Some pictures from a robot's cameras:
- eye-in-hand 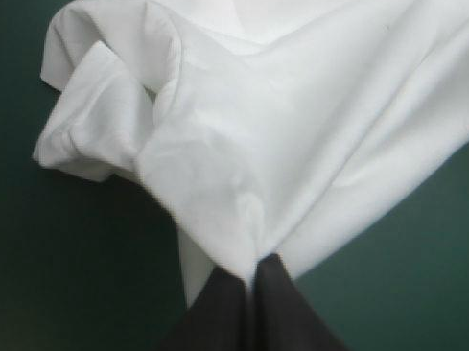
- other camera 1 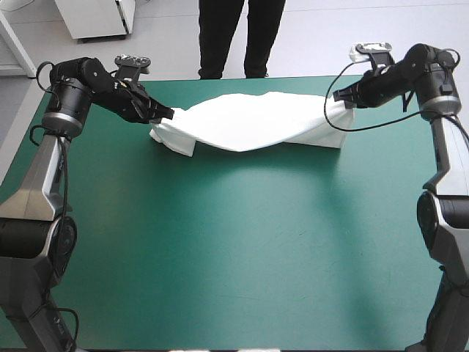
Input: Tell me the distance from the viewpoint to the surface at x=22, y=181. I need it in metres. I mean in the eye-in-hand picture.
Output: 0.282 meters.
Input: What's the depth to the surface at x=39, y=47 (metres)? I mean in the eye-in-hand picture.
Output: 0.293 meters.
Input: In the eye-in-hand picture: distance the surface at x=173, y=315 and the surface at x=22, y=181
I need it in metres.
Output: 0.118 meters.
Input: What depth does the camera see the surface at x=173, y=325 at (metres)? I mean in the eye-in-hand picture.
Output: 0.282 meters.
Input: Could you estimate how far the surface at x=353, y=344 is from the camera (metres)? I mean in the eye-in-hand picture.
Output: 0.292 meters.
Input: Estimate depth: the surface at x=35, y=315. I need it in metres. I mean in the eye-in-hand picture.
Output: 0.274 meters.
